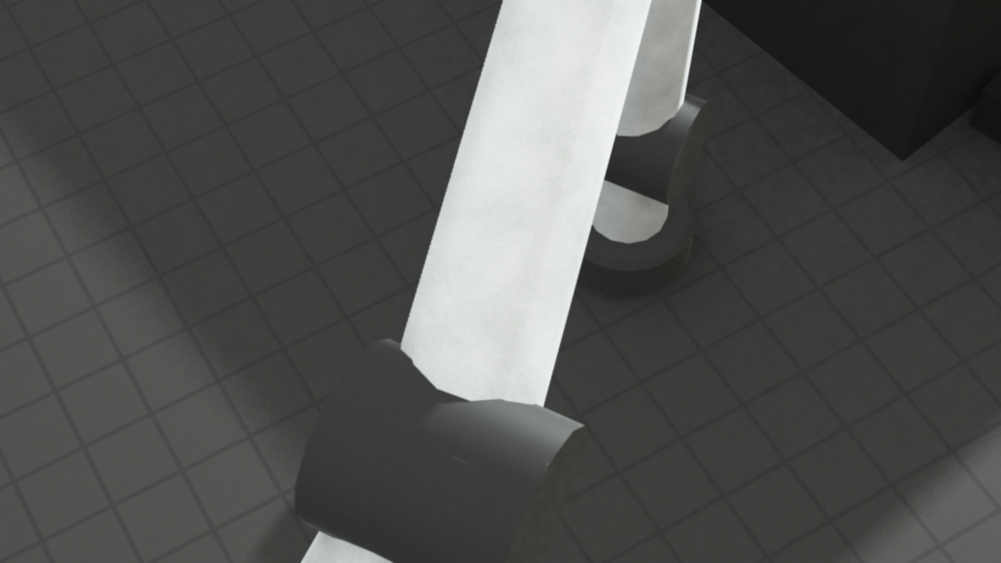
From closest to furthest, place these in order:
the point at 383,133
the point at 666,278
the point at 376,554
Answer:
the point at 376,554
the point at 666,278
the point at 383,133

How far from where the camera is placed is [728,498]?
909 mm

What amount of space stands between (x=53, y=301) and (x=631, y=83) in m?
0.37

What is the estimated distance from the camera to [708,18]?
3.593 ft

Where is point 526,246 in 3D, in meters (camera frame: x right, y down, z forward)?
(0.008, -0.010, 0.493)

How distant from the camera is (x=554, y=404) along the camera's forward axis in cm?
94.2

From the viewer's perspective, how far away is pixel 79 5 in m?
1.11

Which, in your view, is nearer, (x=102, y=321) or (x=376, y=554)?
(x=376, y=554)

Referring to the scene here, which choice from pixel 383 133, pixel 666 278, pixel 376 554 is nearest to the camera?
pixel 376 554

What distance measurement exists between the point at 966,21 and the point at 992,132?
0.379 ft

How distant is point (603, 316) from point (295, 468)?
19.9 cm

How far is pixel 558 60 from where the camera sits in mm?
510

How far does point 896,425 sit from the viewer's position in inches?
36.68

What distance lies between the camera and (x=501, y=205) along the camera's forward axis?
0.50 meters

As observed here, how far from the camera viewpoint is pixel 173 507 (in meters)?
0.91

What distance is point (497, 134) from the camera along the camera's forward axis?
50.6cm

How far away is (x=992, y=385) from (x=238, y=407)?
428mm

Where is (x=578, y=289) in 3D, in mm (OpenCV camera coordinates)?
(46, 5, 983)

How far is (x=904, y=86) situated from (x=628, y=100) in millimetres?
215

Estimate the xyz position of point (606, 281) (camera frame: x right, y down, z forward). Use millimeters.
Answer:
(62, 0, 966)

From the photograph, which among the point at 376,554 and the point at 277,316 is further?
the point at 277,316

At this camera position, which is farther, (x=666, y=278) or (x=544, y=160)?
(x=666, y=278)

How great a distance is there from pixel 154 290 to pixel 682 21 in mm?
364
